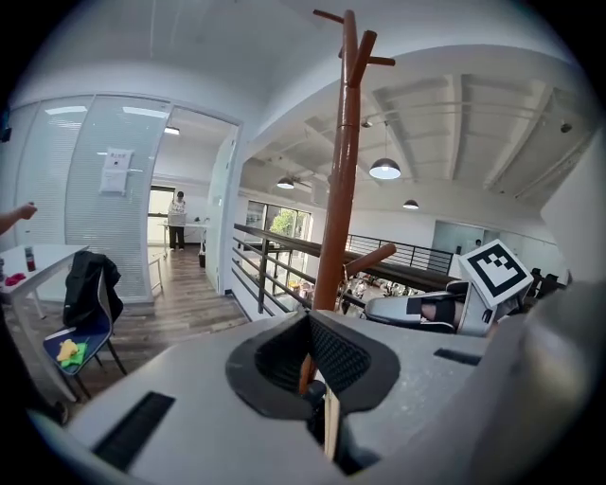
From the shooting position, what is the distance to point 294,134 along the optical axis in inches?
122.38

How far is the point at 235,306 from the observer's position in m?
1.677

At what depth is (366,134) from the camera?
296.2 centimetres

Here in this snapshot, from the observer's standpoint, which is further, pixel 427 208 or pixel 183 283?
pixel 427 208

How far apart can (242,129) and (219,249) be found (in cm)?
170.3

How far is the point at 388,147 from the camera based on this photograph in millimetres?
3264

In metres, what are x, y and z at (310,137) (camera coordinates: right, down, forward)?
(0.107, -2.658, 3.215)

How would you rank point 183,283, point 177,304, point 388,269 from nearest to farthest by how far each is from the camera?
1. point 388,269
2. point 177,304
3. point 183,283

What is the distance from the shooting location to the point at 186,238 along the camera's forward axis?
3685mm

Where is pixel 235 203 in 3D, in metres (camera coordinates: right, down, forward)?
(-0.961, -0.518, 1.803)

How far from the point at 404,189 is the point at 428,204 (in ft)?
3.659

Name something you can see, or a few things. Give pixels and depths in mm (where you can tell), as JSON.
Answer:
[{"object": "hanger", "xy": [330, 427]}, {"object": "rack", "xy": [338, 190], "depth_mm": 172}]

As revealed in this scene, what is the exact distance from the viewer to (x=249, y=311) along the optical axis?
5.055ft

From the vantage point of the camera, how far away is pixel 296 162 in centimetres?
466.6

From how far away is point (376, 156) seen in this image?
3.869 meters

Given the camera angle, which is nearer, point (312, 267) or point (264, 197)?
point (264, 197)

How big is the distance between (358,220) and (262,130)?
6.105 meters

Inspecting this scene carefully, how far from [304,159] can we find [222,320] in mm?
4837
